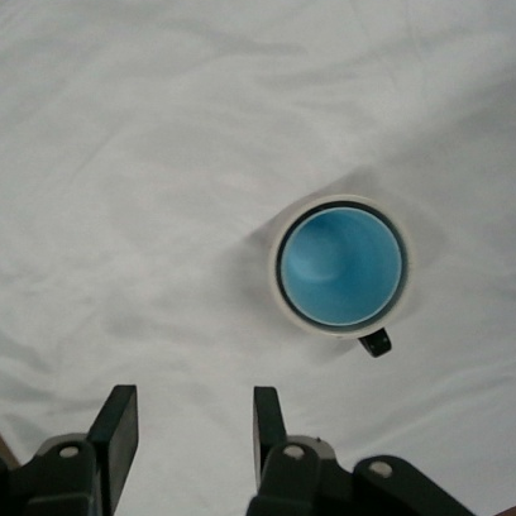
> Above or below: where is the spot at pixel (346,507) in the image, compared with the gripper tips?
In the image, the spot at pixel (346,507) is below the gripper tips.
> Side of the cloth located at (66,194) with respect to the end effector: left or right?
Looks like left.
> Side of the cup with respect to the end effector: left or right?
Looks like right.
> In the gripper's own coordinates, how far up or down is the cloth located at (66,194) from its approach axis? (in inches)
It's 3.4in up.
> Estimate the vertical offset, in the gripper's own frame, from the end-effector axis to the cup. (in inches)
You need 1.2in up.
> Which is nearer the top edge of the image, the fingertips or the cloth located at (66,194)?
The cloth located at (66,194) is closer to the top edge than the fingertips.
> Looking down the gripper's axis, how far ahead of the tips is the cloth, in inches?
The cloth: 9.1in.
